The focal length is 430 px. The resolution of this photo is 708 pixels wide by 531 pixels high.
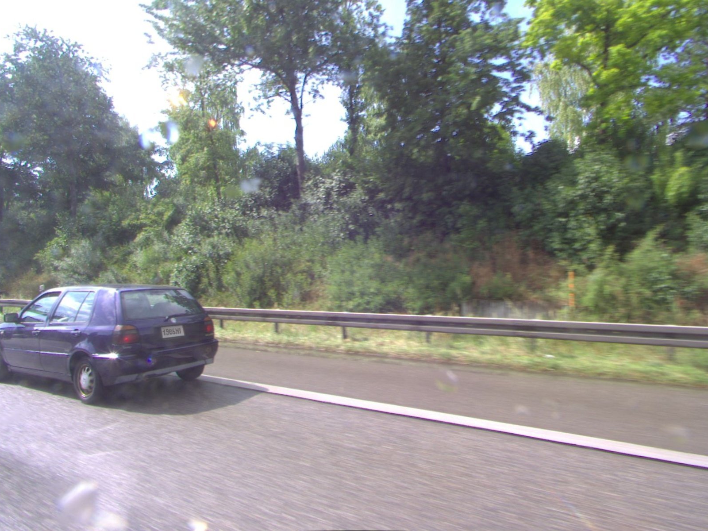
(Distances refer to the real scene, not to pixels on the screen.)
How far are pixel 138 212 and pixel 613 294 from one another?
23.2 m

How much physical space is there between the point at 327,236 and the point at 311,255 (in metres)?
0.99

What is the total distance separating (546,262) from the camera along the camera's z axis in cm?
1220

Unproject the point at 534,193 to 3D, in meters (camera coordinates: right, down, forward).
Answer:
(5.31, -2.05, 12.81)

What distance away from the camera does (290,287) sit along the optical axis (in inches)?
592

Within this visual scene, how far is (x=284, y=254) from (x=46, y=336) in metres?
11.0

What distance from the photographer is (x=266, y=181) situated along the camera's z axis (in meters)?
20.6

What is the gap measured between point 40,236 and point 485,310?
30.8 metres

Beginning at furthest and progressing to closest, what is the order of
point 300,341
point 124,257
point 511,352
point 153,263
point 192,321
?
point 124,257
point 153,263
point 300,341
point 511,352
point 192,321

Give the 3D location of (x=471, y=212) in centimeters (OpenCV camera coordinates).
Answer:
(375, -162, 1389)

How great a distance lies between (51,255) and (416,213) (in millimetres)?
22523

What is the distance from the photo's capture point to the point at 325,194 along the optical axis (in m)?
17.7

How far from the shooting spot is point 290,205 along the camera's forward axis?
19.7 m

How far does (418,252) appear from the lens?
14.0m

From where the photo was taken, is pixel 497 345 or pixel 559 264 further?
pixel 559 264

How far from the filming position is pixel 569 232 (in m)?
11.2

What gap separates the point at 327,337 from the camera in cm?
982

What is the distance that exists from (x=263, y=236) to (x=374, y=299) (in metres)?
8.02

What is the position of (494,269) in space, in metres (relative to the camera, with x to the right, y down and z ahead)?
(4.04, 0.11, 12.48)

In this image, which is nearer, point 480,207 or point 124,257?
point 480,207

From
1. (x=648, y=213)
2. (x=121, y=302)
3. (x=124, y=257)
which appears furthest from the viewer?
(x=124, y=257)

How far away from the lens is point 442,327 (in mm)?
8192

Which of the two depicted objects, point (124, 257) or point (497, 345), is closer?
point (497, 345)
